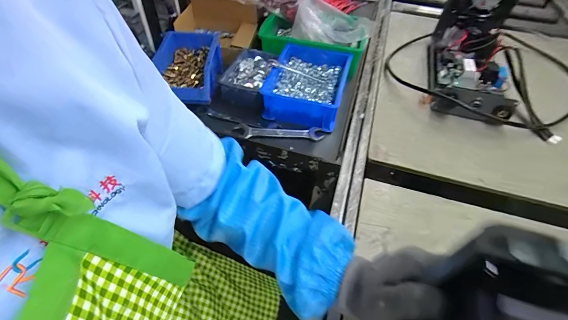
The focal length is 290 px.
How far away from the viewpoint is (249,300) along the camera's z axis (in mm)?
476

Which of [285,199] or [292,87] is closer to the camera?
[285,199]

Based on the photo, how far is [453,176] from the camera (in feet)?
1.66

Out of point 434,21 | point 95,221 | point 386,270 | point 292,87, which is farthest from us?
point 434,21

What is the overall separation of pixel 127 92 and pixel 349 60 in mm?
526

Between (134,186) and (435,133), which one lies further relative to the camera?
(435,133)

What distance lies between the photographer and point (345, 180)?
49.1 cm

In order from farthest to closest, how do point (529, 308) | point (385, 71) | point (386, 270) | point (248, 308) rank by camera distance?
1. point (385, 71)
2. point (248, 308)
3. point (386, 270)
4. point (529, 308)

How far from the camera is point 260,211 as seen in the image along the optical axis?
329 mm

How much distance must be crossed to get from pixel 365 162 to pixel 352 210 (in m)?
0.11

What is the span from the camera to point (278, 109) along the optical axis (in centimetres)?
55.9

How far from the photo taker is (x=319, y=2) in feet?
2.31

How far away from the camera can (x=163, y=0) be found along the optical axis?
67.7 centimetres

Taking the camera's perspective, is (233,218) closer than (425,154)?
Yes

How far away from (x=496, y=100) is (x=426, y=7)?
0.65m

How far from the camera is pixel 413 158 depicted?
0.53m

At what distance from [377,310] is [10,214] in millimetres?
263

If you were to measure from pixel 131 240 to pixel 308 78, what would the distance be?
20.08 inches

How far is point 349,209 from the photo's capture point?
45.7 centimetres

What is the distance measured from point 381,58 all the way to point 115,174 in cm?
73.1

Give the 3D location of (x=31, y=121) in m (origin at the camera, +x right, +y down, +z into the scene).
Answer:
(-0.135, -0.021, 0.157)

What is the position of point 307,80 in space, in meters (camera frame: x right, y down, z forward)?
(0.051, -0.172, 0.633)

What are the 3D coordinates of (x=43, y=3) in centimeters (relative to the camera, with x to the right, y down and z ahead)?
(-14.2, -9.2, 17.2)
